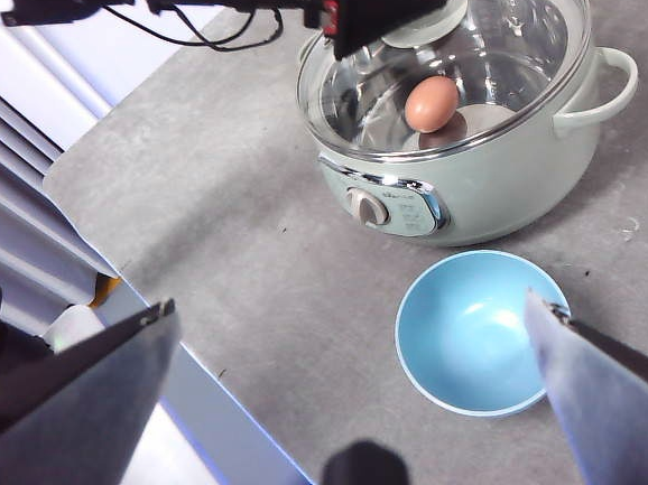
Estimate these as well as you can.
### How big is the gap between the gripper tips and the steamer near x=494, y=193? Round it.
I'd put it at 10 inches.

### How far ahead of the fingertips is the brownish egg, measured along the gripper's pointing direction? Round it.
13 inches forward.

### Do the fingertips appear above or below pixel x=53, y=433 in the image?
The fingertips appear above pixel x=53, y=433 in the image.

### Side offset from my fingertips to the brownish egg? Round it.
Around 3 inches right.

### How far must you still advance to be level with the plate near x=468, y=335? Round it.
8 inches ahead.

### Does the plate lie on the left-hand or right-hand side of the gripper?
Right.

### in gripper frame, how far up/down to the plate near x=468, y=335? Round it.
The gripper should go 6 inches down.

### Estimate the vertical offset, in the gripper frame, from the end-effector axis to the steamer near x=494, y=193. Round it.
It's 2 inches down in the gripper's frame.

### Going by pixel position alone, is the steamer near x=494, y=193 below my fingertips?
No.

